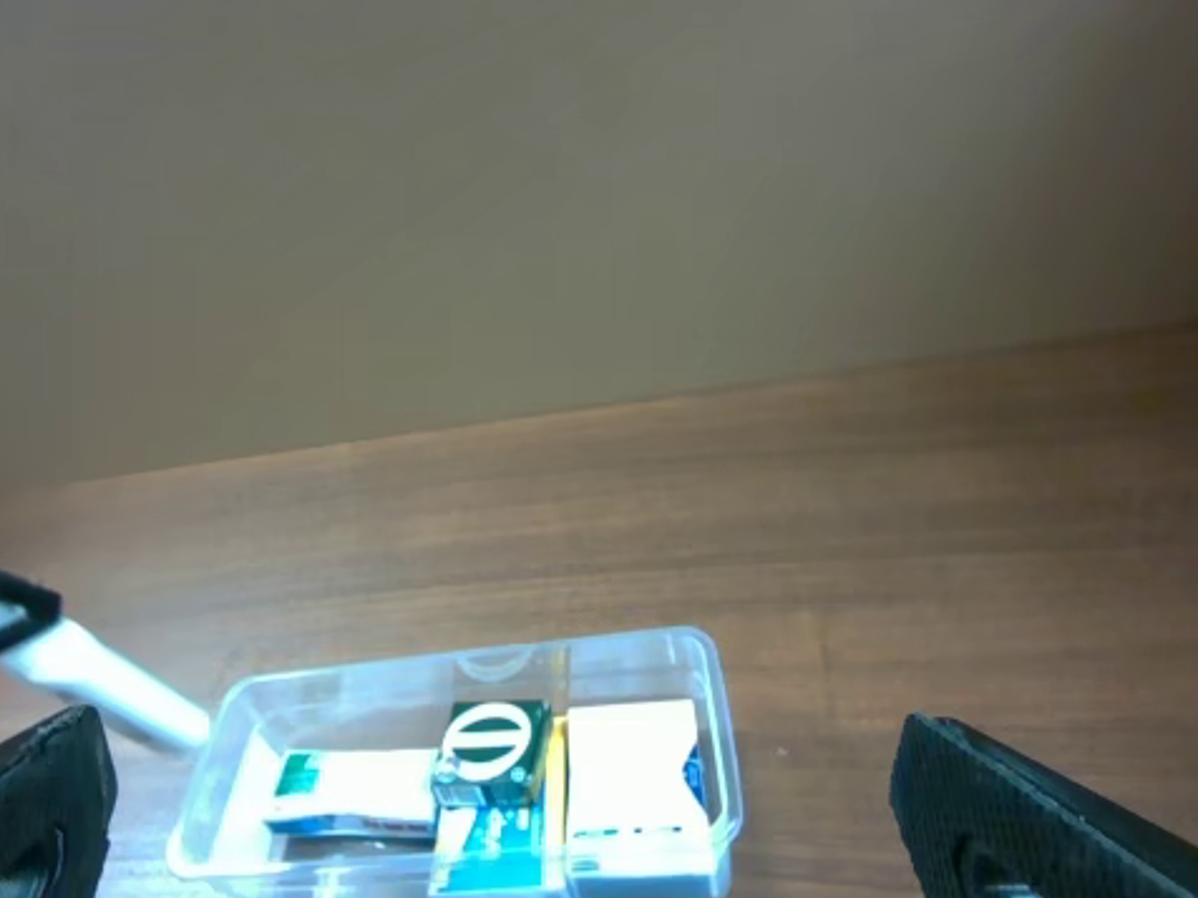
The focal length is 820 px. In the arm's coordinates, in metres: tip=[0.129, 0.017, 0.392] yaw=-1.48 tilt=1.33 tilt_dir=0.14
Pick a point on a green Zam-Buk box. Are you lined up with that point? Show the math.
Green Zam-Buk box: at (494, 743)
Going straight down, the gripper lands: below the picture
Gap right in the picture ~ -0.101 m
Gap up in the picture ~ 0.224 m
Picture right, in the arm's axes = (cos(yaw), sin(yaw)) = (cos(-1.48), sin(-1.48)) = (0.091, -0.996)
Picture up, in the arm's axes = (-sin(yaw), cos(yaw)) = (0.996, 0.091)
Move = gap right * picture right + gap up * picture up = -0.101 * (0.091, -0.996) + 0.224 * (0.996, 0.091) = (0.214, 0.121) m
Goal = tip + move = (0.129, 0.017) + (0.214, 0.121) = (0.343, 0.138) m
Distance to move = sqrt(0.214**2 + 0.121**2) = 0.246 m
Lined up (within 0.02 m)? 0.246 >= 0.02, so no
